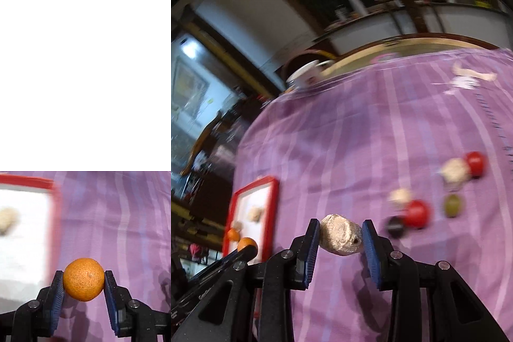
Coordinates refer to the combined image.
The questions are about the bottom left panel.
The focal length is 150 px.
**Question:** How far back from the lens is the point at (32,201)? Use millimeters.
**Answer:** The point at (32,201) sits about 221 millimeters away.

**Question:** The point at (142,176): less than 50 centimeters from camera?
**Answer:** yes

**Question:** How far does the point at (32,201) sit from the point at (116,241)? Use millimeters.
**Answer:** Just about 151 millimeters.

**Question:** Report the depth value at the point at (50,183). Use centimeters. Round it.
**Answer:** Around 21 centimeters.

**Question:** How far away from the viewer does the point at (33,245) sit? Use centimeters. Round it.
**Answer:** About 19 centimeters from the camera.

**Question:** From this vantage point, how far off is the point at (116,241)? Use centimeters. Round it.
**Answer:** Close to 23 centimeters.

